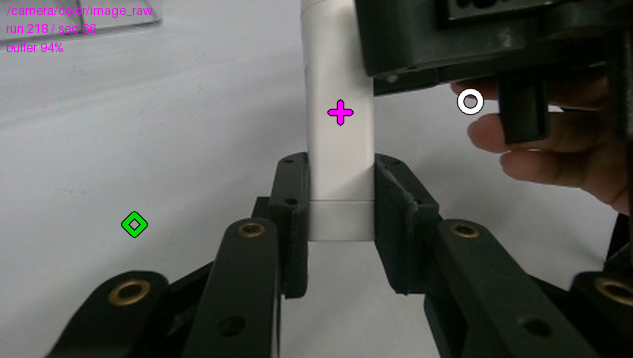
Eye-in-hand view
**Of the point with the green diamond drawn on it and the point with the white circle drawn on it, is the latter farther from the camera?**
Yep

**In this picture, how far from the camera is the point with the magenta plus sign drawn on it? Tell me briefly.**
It's about 0.087 metres away.

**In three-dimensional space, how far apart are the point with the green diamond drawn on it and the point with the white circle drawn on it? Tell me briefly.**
My estimate is 0.286 metres.

